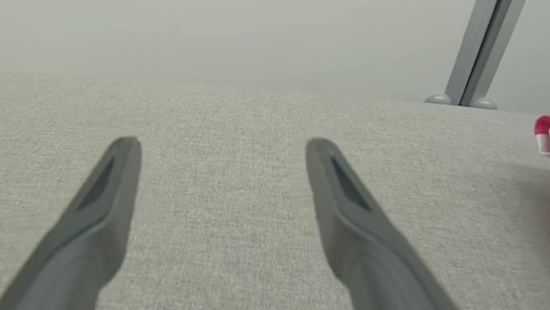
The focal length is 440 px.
Measured from the camera, the closer of pixel (x=256, y=147) and pixel (x=108, y=40) is pixel (x=256, y=147).
Pixel (x=186, y=11) sits 63.6 cm from the camera.
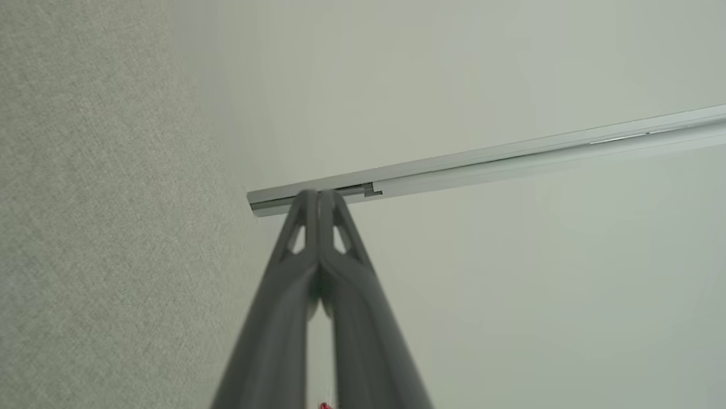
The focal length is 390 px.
Measured from the camera, the closer of pixel (x=506, y=357) and the straight rail at (x=537, y=152) is the straight rail at (x=537, y=152).
Pixel (x=436, y=198) sits 75.2 cm from the camera.
